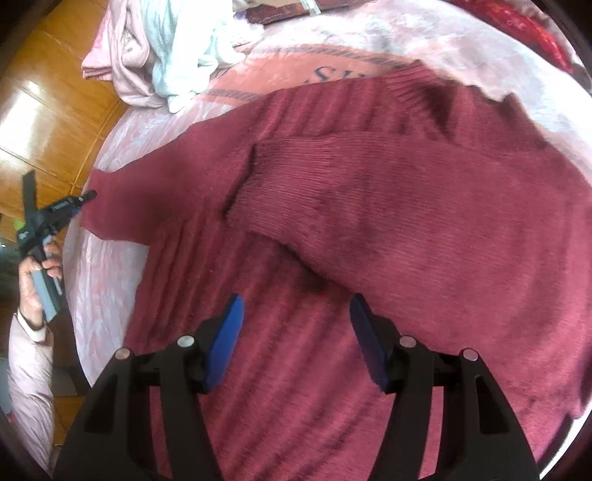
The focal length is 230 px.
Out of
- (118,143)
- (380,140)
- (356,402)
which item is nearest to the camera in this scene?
(356,402)

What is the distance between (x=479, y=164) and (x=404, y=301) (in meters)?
0.112

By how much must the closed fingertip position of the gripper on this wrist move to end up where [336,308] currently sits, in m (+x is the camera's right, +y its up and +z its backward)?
(0.023, -0.003, -0.005)

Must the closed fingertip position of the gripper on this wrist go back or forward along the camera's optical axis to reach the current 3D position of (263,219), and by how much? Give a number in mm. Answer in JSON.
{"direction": "forward", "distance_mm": 31}

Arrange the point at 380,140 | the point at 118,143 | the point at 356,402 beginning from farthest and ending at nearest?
the point at 118,143 > the point at 380,140 > the point at 356,402

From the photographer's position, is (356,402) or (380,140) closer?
(356,402)

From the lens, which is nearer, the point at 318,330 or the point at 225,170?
the point at 318,330

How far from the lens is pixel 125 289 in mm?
231

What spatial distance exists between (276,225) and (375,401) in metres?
0.136

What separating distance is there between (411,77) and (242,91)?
20.1 cm

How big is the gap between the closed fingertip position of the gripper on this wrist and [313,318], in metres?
0.015

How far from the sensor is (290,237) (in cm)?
15.2

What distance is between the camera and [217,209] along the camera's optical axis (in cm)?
17.9

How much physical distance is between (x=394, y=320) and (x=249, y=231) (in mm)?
115

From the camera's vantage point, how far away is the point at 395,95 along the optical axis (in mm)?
151

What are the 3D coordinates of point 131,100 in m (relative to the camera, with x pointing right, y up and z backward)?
(-0.370, 0.320, -0.328)

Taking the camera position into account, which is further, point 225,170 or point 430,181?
point 225,170

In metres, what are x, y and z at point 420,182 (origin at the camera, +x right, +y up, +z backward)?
(0.081, 0.041, -0.131)

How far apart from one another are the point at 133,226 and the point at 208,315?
17.0cm

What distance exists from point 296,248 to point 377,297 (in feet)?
0.198

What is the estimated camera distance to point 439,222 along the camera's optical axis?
122mm

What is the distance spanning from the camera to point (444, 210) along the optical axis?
0.122 metres

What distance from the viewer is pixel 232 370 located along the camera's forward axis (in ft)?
0.479

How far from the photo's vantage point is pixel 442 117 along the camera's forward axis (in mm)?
131

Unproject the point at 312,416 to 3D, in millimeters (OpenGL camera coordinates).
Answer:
(10, -116, -121)

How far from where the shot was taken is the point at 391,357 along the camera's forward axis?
2.76 inches

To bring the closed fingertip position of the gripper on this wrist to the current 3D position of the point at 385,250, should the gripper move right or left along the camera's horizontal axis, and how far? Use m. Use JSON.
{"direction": "right", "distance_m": 0.052}
